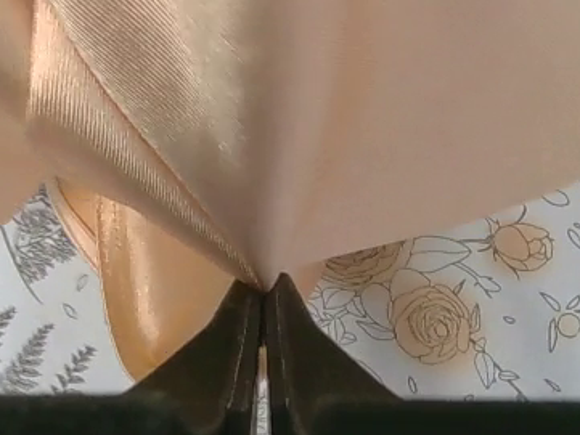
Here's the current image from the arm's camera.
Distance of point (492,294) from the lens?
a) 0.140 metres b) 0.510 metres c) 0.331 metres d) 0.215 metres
d
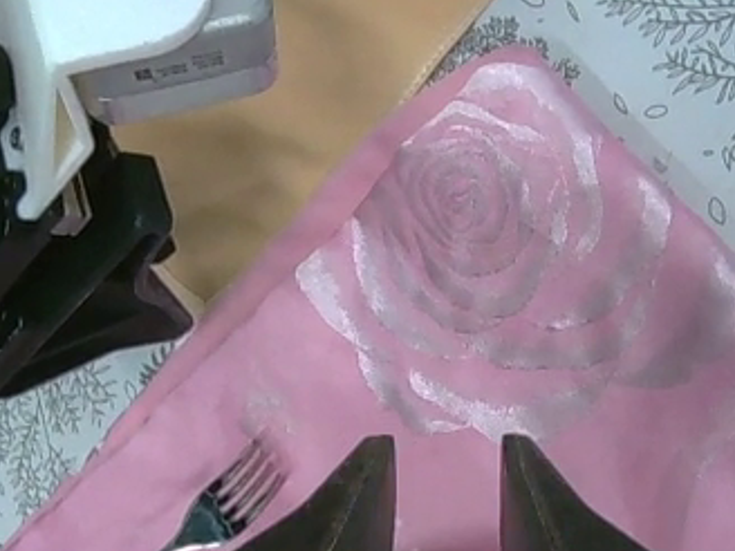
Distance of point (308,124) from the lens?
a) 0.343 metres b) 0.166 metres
a
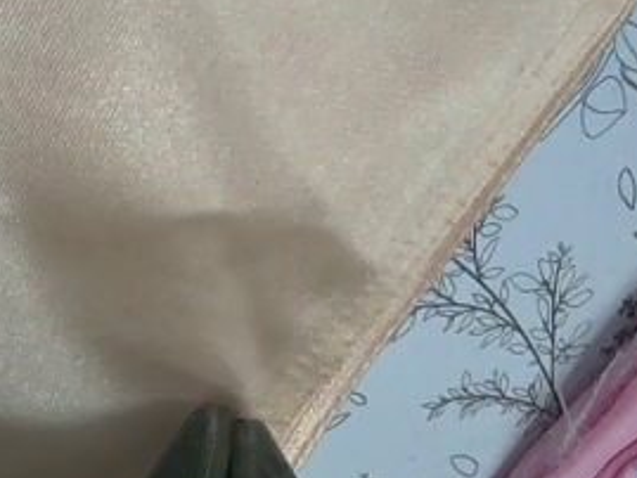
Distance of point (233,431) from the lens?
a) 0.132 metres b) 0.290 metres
a
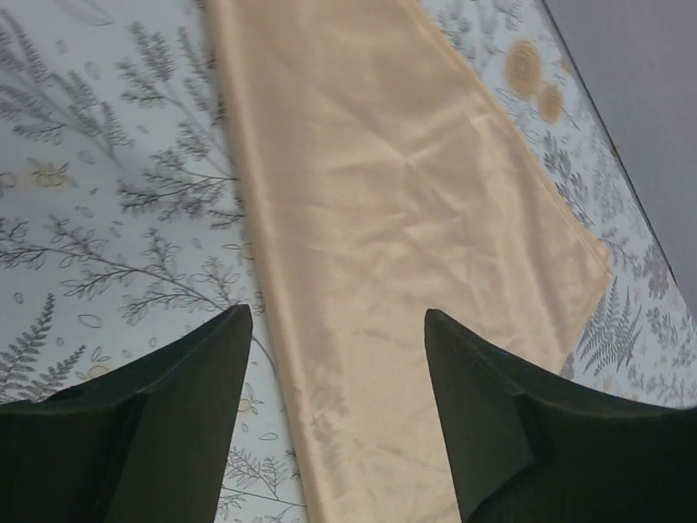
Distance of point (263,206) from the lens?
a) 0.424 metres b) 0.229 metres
b
